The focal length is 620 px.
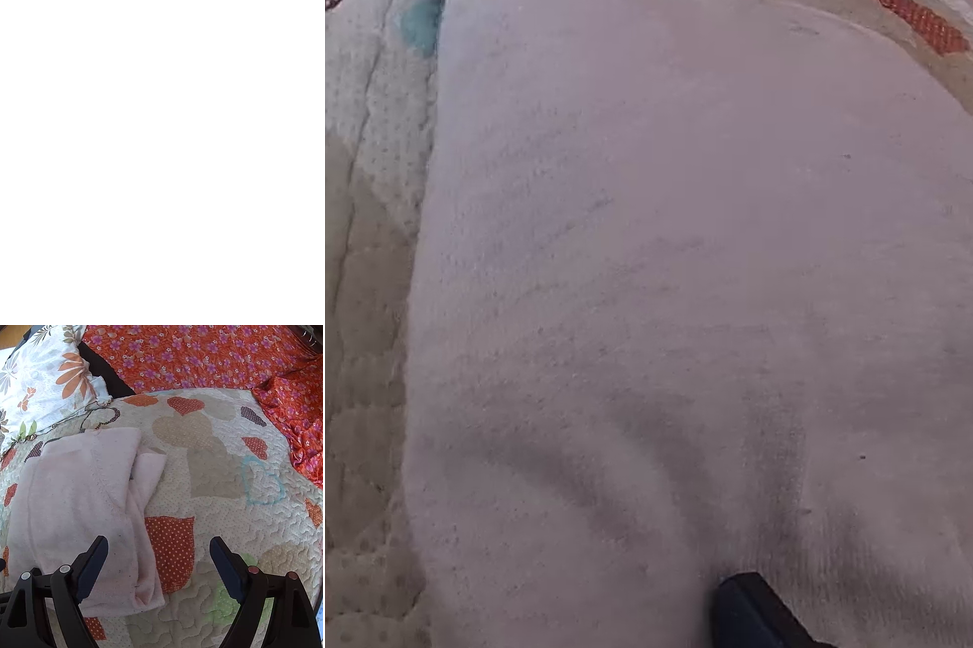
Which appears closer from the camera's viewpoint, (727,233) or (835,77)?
(727,233)

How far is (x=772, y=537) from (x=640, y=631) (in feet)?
0.088

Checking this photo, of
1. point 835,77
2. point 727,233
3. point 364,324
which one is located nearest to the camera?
point 727,233

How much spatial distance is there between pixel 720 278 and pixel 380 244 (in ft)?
0.313

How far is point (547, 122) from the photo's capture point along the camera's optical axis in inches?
4.42

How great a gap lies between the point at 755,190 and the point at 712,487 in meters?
0.059

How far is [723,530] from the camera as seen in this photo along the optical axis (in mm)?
94

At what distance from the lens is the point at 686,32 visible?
0.482ft

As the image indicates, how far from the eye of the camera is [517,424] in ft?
0.297

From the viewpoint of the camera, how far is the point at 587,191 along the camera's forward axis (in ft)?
0.351

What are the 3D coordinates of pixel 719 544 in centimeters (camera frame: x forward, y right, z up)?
(9.3, 1.2, -3.3)

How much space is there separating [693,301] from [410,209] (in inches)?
3.82

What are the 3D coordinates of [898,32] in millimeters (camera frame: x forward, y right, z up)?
(337, 169, 179)

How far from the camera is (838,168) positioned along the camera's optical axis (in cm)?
14.0

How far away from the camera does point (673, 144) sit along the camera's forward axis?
11.8cm

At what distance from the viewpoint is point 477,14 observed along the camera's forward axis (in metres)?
0.133

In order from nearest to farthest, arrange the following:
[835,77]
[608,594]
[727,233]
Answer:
[608,594]
[727,233]
[835,77]

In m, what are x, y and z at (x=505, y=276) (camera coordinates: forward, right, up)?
(0.099, -0.023, 0.008)

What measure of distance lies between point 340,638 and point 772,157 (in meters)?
0.132

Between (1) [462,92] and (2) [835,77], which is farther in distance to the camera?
(2) [835,77]

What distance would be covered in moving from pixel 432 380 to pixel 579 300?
0.087 feet

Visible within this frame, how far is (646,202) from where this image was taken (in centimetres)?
10.9

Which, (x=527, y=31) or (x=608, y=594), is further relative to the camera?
(x=527, y=31)
